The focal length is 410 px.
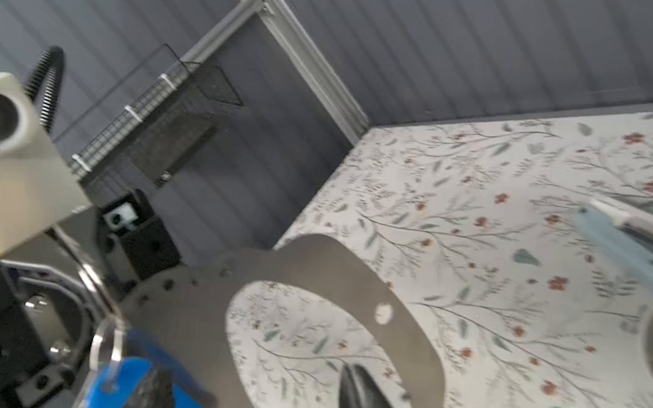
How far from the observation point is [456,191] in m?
0.645

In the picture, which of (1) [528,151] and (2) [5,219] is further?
(1) [528,151]

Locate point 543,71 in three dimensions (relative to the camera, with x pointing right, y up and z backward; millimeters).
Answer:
(298, 179, -625)

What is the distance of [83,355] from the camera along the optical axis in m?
0.163

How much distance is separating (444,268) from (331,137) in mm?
507

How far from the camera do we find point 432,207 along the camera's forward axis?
64.9 cm

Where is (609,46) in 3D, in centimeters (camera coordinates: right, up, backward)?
(33.4, 18.2, -54.6)

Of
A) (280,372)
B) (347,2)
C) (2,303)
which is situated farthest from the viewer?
(347,2)

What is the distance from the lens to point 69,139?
678 mm

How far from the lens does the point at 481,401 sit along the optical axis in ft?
1.416

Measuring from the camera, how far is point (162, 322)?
13.6 centimetres

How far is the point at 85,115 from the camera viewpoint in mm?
687

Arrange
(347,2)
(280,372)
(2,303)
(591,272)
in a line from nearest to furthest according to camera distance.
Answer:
(2,303) → (591,272) → (280,372) → (347,2)

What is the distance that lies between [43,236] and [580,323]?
44.0 cm

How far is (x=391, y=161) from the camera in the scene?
80.8 cm

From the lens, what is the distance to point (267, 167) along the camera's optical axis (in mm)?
910

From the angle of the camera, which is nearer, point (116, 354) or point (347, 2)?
point (116, 354)

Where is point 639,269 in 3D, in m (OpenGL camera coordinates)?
(0.255, -0.047, -0.405)

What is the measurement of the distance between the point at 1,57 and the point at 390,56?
27.48 inches

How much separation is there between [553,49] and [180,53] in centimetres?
62.8

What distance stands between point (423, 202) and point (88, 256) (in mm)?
580

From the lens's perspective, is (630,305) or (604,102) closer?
(630,305)

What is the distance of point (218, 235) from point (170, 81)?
0.313m
